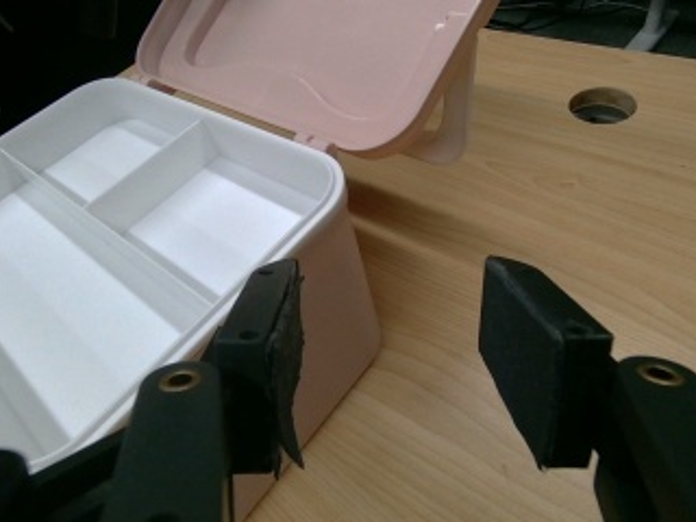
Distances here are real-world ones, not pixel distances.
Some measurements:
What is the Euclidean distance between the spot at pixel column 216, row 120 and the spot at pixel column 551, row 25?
191.2 cm

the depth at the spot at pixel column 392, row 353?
28.4 cm

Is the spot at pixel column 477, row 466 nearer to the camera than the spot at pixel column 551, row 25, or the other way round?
the spot at pixel column 477, row 466

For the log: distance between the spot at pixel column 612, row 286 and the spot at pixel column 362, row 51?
19.9 cm

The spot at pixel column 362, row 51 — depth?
24.8 cm

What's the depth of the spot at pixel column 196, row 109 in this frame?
25.2 cm

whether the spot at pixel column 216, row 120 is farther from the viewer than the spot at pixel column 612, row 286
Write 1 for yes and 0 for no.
0

